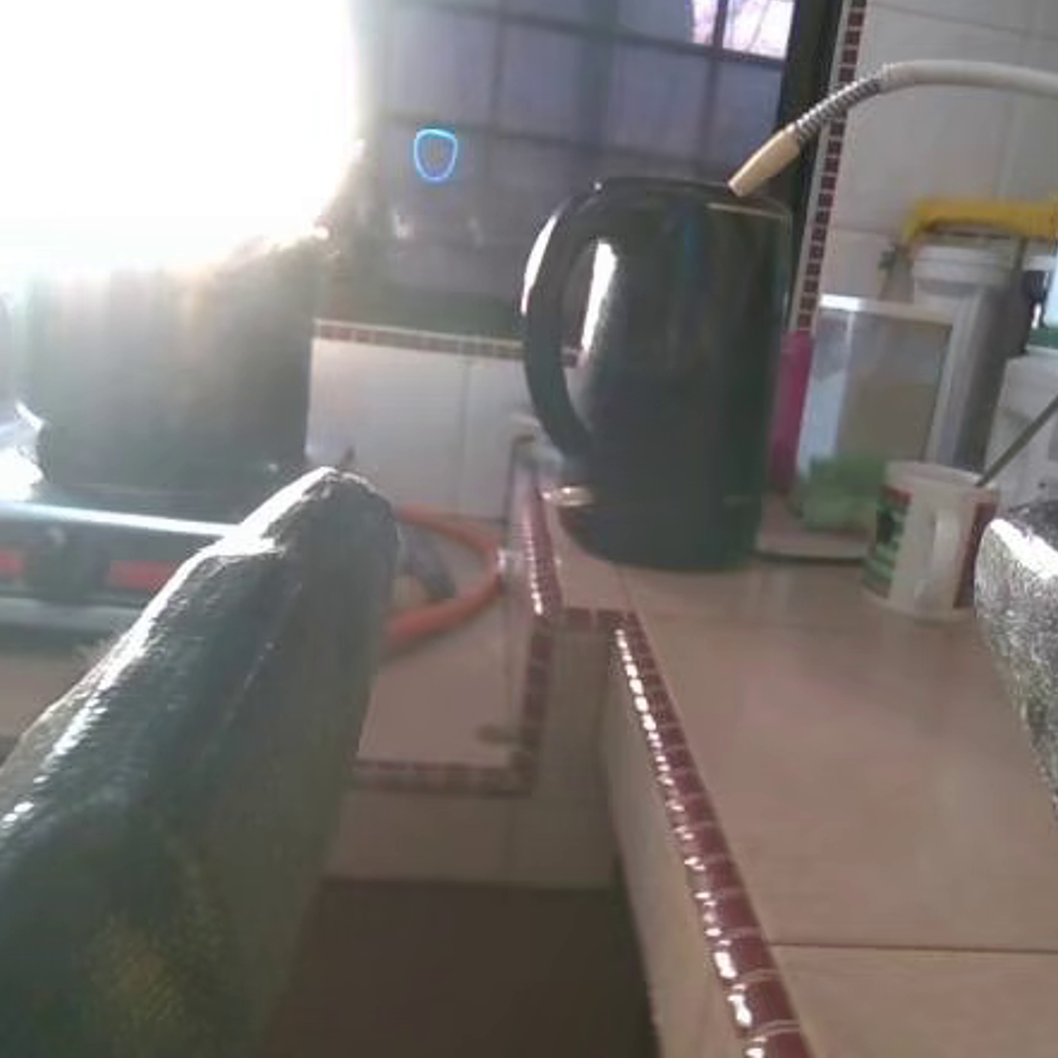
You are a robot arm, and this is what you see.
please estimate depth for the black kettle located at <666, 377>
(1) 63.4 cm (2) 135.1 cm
(1) 63.4 cm
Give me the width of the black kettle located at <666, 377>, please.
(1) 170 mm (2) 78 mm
(1) 170 mm
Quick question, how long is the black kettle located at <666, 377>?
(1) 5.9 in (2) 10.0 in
(2) 10.0 in
